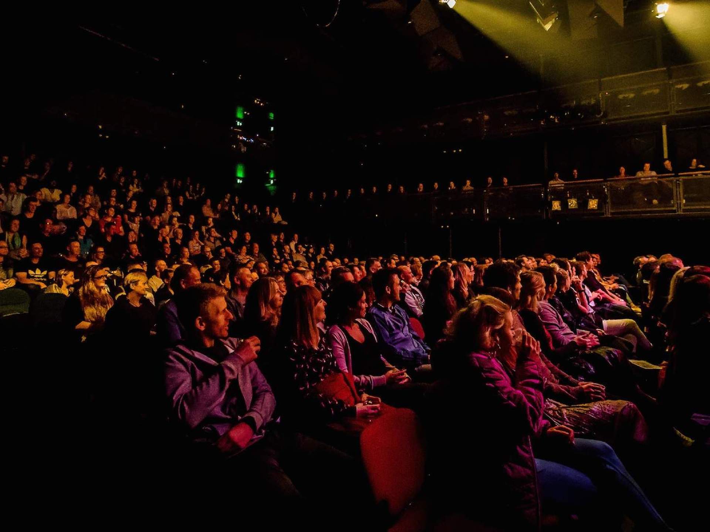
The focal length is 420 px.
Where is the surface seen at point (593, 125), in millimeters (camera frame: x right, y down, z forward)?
(7108, -4185, 12406)

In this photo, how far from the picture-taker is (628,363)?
3555 millimetres

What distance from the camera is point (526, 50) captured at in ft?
46.0

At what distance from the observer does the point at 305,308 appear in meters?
2.35

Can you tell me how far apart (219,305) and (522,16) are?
12.8 m

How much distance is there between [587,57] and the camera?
13664 mm

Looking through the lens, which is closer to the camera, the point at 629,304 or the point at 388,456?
the point at 388,456

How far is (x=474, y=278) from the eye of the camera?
667cm

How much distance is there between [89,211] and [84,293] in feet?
20.6

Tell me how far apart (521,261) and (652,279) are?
6.75ft

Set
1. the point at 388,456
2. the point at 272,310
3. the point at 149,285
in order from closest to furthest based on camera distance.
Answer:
the point at 388,456, the point at 272,310, the point at 149,285

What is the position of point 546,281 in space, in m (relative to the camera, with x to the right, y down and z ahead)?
(1.94, 0.16, 4.22)

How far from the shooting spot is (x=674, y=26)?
40.4 ft

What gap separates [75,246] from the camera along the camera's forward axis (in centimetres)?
706

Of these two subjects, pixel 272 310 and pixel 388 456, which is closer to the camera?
pixel 388 456

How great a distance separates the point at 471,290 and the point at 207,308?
13.1 feet

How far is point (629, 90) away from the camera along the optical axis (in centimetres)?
1178

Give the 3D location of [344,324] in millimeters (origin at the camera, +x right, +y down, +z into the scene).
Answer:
(-74, 421, 3010)

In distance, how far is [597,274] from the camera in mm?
8656

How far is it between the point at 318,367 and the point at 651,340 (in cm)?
508

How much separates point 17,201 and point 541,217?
12675 mm

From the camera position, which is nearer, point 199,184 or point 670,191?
point 670,191

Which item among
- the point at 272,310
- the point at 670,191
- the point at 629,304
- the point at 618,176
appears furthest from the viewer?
the point at 618,176
